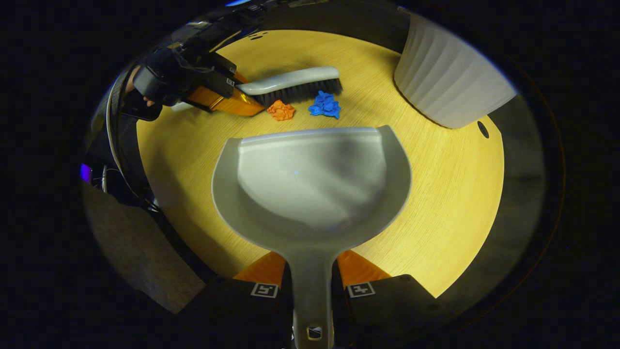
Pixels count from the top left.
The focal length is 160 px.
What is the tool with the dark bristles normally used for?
Sweeping up dirt and debris
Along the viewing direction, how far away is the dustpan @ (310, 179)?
It's about 18.3 cm away.
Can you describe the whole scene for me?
A wide, round view looks down on a light wooden table, with dark surroundings. A grey dustpan is held in the foreground, and beyond it are a crumpled orange scrap, a crumpled blue scrap and a brush with dark bristles held by another gripper. A pale, ribbed container stands on the right side of the table.
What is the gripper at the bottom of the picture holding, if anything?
It is holding a grey dustpan by its handle.
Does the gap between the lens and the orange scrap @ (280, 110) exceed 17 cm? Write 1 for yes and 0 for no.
1
